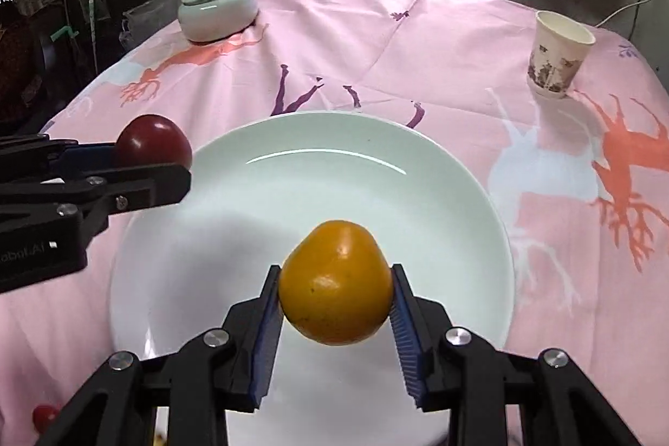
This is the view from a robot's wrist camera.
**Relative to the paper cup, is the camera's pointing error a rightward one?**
no

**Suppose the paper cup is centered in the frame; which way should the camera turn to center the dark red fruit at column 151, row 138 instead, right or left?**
left

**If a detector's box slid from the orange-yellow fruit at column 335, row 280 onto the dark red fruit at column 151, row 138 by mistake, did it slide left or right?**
left

